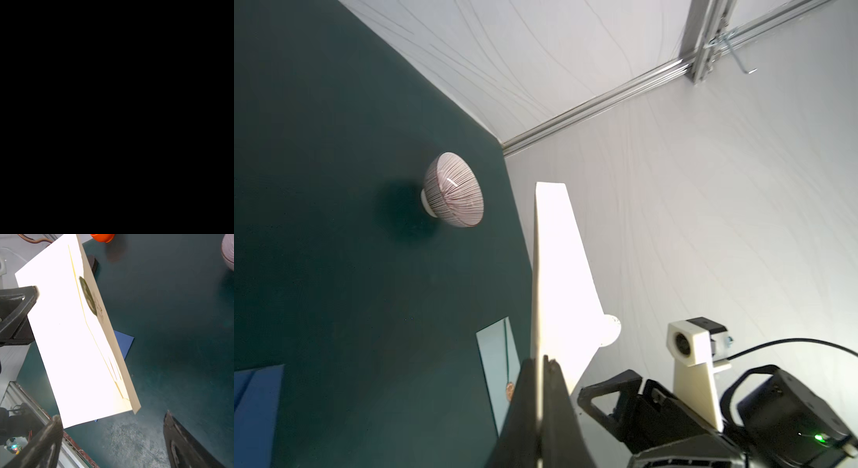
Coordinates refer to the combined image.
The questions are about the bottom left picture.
From the wrist cam's point of view, where is the round seal at (87, 292) relative to the gripper's aim, horizontally and vertically in centimeters? Use signs: + is right and up.
-2.7, 7.4
Forward gap along the gripper's axis between gripper tips and the round seal at (87, 292) in centimeters?
9.9
